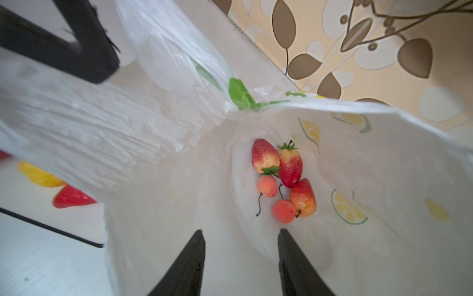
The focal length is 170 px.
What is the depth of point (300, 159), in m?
0.33
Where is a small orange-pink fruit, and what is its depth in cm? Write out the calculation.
Position in the image: (284, 212)
Opposite edges: (278, 220), (290, 202)
Size in pixels = √((290 − 278)² + (220 − 202)²) = 22 px
True size ≈ 3.7 cm
Distance from the camera = focal length × true size ÷ size in pixels = 170 × 3.7 ÷ 22 = 28.6 cm
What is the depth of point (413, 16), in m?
0.32
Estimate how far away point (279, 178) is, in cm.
33.0
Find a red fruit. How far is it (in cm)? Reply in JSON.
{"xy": [69, 197], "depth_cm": 18.6}
